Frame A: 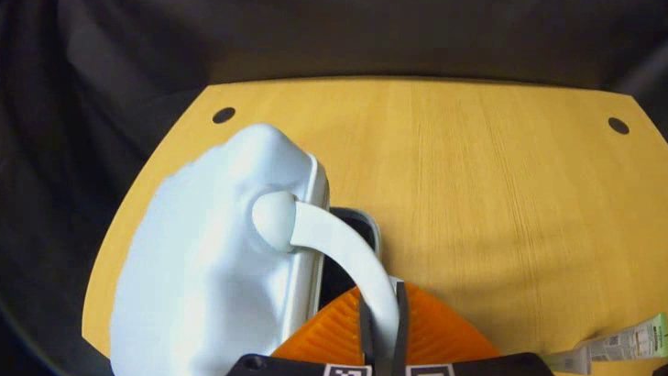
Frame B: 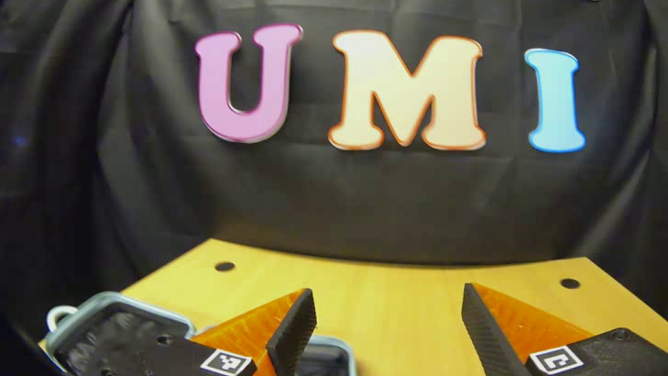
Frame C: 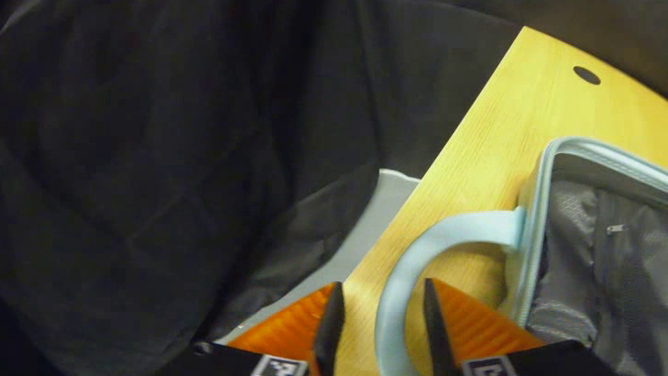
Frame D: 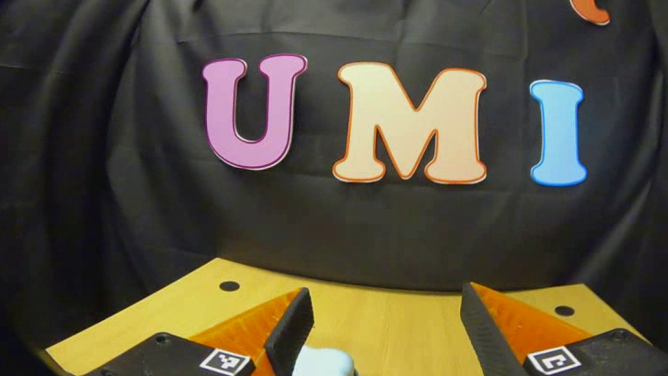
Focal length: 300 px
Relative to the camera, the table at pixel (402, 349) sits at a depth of 46 cm.
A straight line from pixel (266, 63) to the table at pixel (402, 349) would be 73 cm long.
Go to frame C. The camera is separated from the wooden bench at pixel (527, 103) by 26 cm.
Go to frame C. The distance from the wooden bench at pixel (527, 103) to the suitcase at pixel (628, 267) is 23 cm.
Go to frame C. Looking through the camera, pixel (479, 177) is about 21 cm away.
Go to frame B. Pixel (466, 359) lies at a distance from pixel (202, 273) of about 57 cm.
